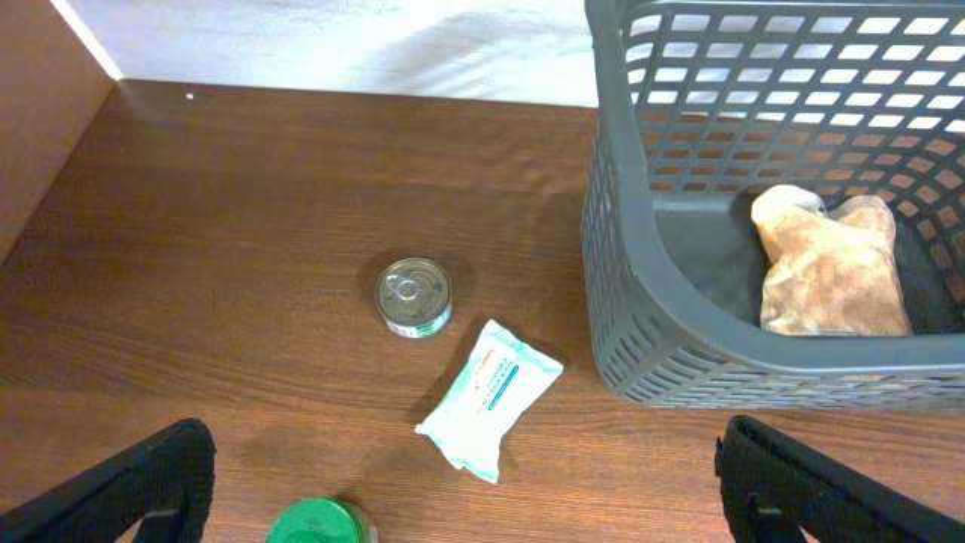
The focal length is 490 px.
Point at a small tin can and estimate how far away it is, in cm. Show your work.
Location: (413, 288)
Edges: (413, 258), (413, 337)
Apparent size = 337 - 258 = 79 px
Physical size ~ 7.9 cm
Distance from the camera = focal length * physical size / apparent size = 490 * 7.9 / 79 = 49.0 cm
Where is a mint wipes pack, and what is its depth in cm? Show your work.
Location: (507, 376)
Edges: (451, 461), (525, 344)
Apparent size = sqrt((525 - 451)**2 + (461 - 344)**2) = 138 px
Physical size ~ 12.5 cm
Distance from the camera = focal length * physical size / apparent size = 490 * 12.5 / 138 = 44.4 cm
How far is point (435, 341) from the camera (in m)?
0.494
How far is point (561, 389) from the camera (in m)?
0.472
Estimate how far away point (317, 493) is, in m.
0.426
